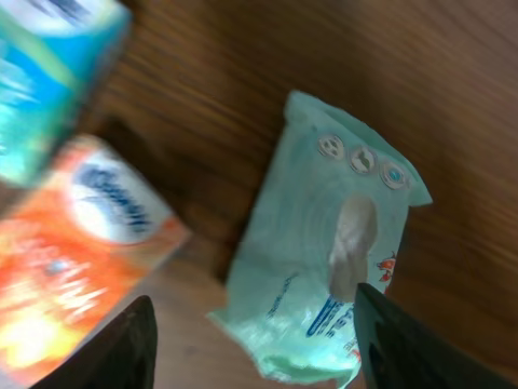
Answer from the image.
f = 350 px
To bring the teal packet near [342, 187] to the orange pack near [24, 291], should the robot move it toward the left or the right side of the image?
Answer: left
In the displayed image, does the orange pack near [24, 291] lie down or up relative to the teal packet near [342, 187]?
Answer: down
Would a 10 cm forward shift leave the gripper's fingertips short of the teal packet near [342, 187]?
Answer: no
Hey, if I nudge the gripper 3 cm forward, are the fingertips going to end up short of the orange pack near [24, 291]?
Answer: no
